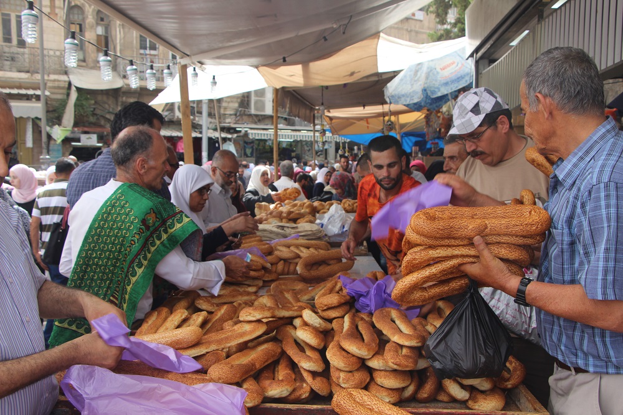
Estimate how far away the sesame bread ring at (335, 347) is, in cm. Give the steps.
Edges: (333, 320), (356, 369)
Physical size ≈ 21.4 cm
Size in pixels = √((356 − 333)² + (369 − 320)²) = 54 px
Focal length ≈ 430 px
Depth = focal length × physical size / size in pixels = 430 × 21.4 / 54 = 170.4 cm
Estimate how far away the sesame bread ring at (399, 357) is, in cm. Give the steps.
Edges: (383, 353), (418, 362)
Physical size ≈ 13.5 cm
Size in pixels = √((418 − 383)² + (362 − 353)²) = 36 px
Depth = focal length × physical size / size in pixels = 430 × 13.5 / 36 = 161.2 cm
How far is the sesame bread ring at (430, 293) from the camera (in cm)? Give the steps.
Edges: (391, 297), (468, 281)
Physical size ≈ 30.0 cm
Size in pixels = √((468 − 391)² + (297 − 281)²) = 79 px
Depth = focal length × physical size / size in pixels = 430 × 30.0 / 79 = 163.3 cm
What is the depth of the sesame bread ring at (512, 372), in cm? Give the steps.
Edges: (517, 359), (500, 388)
Physical size ≈ 13.2 cm
Size in pixels = √((517 − 500)² + (388 − 359)²) = 34 px
Depth = focal length × physical size / size in pixels = 430 × 13.2 / 34 = 166.9 cm
